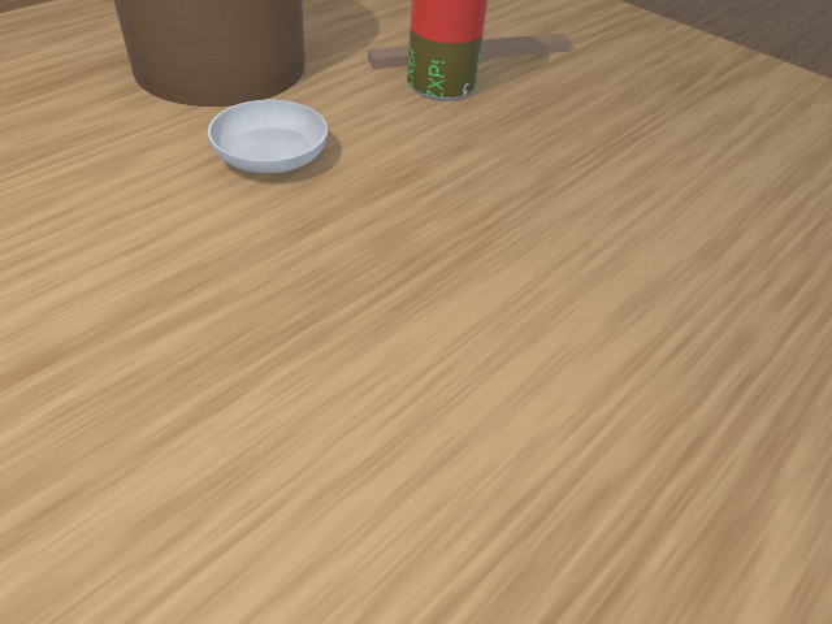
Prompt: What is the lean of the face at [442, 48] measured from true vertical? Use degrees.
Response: 0 degrees.

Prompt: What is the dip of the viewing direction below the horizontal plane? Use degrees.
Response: 45 degrees.

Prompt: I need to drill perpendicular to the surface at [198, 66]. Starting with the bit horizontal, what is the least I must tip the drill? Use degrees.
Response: 1 degree.

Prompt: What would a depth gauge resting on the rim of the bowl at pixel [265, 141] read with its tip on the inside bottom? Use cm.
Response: 1.8 cm.

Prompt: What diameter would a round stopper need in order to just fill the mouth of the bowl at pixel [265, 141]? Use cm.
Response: 8.7 cm.

